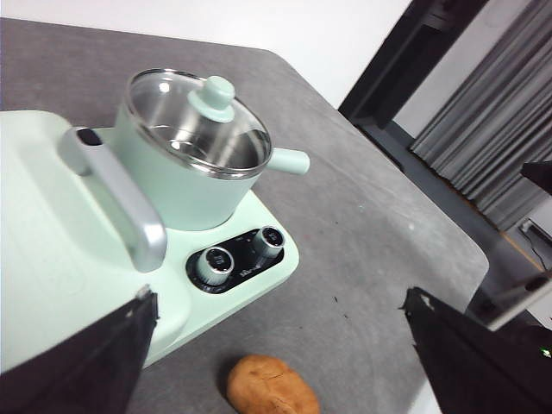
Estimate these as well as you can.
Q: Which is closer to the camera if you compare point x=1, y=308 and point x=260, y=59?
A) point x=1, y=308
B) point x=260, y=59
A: A
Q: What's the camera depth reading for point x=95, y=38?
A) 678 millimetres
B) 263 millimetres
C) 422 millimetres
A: A
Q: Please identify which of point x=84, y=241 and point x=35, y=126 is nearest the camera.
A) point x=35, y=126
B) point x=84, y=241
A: B
